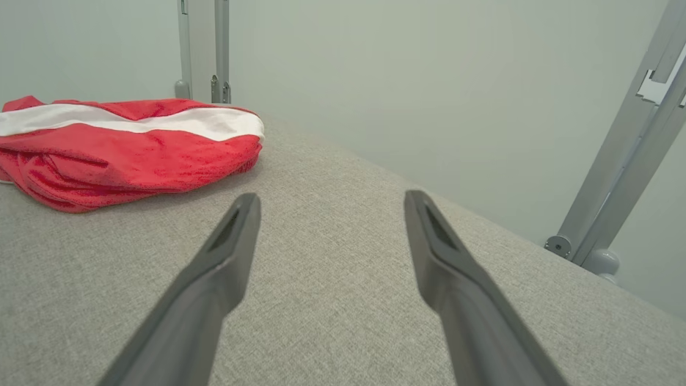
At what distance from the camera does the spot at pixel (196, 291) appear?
7.6 cm
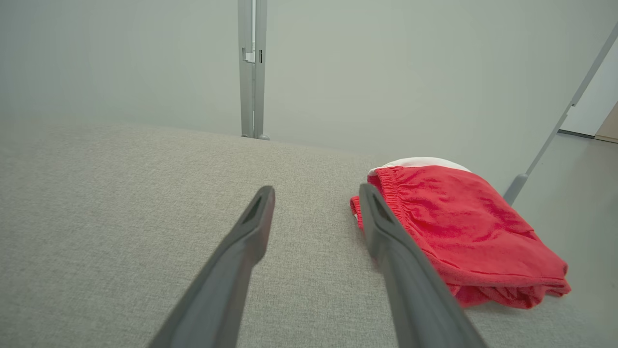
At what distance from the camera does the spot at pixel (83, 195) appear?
26.7 cm
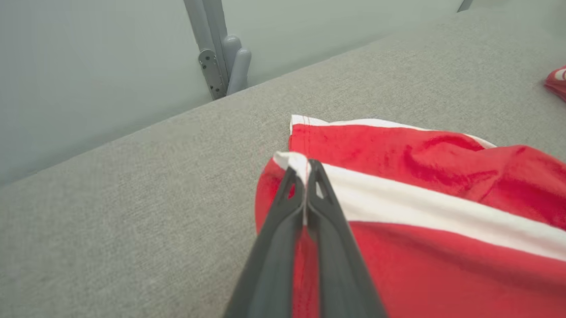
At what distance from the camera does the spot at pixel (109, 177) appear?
23.3 cm
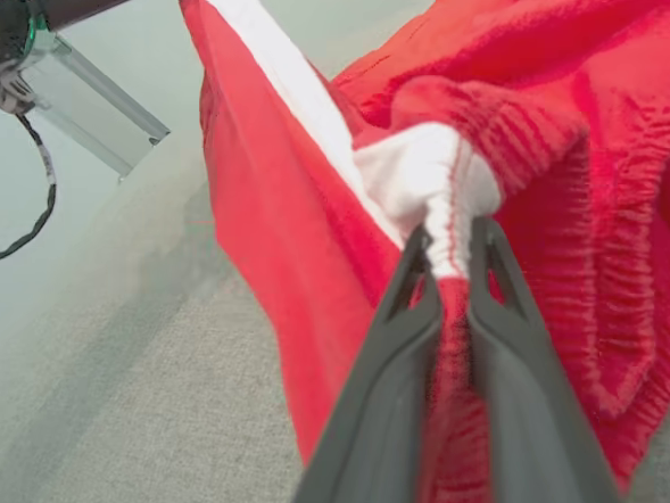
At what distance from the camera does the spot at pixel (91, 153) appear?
121.6 cm
